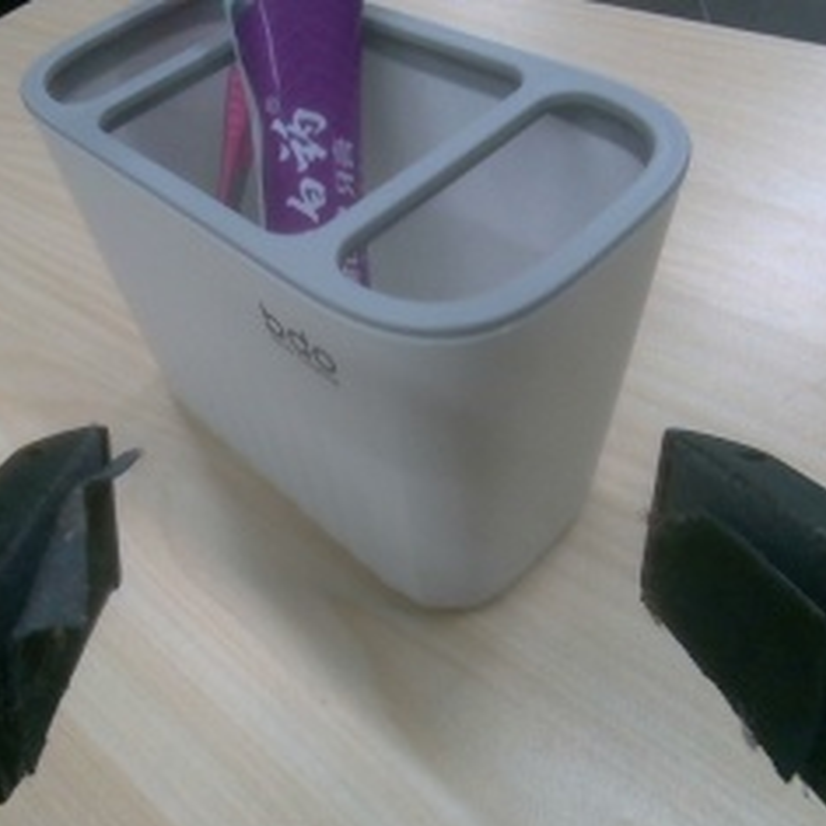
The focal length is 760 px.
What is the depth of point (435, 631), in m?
0.20
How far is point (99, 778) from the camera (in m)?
0.19
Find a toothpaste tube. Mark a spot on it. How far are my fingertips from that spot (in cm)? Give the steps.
Where the fingertips would meet: at (370, 464), depth ≈ 11.2 cm
Toothpaste tube: at (299, 36), depth ≈ 16.5 cm
Ahead = object depth - fingertip depth = 16.5 - 11.2 = 5.3 cm
Right of the fingertips ≈ -1.1 cm
Down from the fingertips ≈ -9.0 cm
Total distance = √(ahead² + right² + down²) = √(5.3² + (-1.1)² + (-9.0)²) = 10.5 cm
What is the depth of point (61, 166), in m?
0.18
